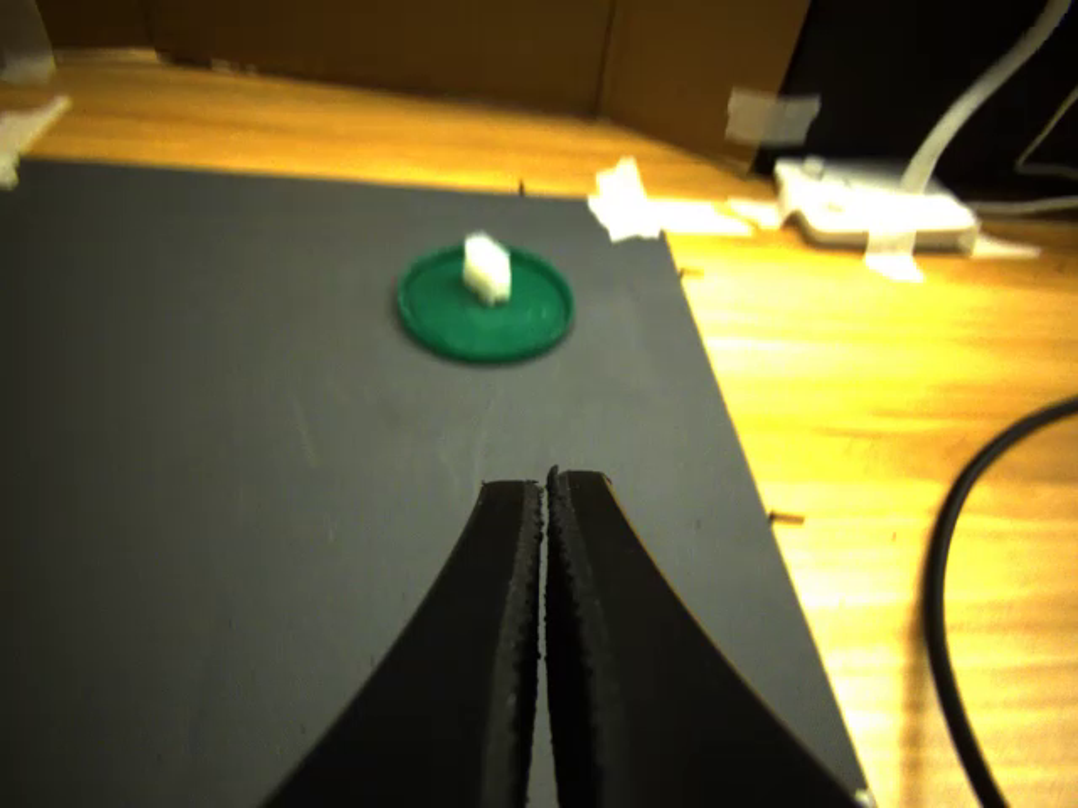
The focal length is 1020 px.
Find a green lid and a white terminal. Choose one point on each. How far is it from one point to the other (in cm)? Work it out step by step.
Green lid: pixel (443, 312), depth ≈ 44.6 cm
White terminal: pixel (489, 276), depth ≈ 44.9 cm
Offset in the image plane ≈ 2.5 cm
Depth offset = 44.9 − 44.6 = 0.3 cm
Distance = √(offset in the image plane² + depth offset²) = √(2.5² + 0.3²) = 2.5 cm
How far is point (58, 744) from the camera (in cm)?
27.2
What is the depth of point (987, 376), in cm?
46.6
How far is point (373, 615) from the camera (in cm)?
31.5
